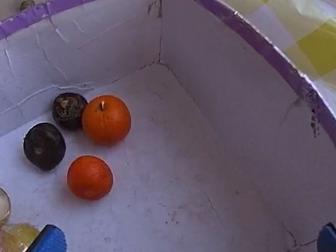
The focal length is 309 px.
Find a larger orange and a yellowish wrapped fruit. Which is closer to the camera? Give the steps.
Larger orange: at (107, 119), depth ≈ 25.4 cm
Yellowish wrapped fruit: at (10, 242), depth ≈ 18.8 cm
Compare the depths: 18.8 < 25.4
Closer: yellowish wrapped fruit
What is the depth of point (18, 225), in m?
0.206
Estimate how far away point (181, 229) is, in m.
0.247
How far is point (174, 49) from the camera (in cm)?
29.0
